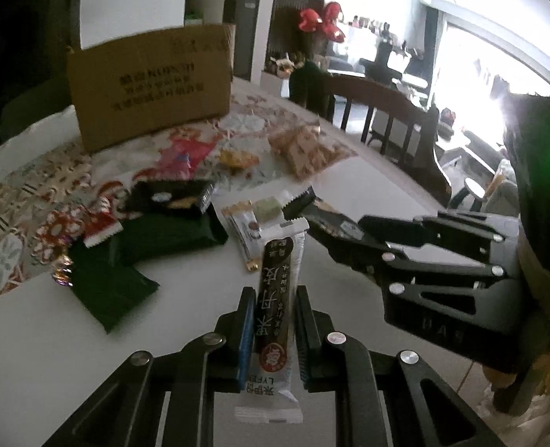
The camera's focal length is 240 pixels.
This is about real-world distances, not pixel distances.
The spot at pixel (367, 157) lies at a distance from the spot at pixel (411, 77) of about 394.7 centimetres.
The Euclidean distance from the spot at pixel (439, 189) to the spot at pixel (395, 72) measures 350.3 centimetres.
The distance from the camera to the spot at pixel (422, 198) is 27.0 centimetres.
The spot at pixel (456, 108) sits 287.3 centimetres from the camera.
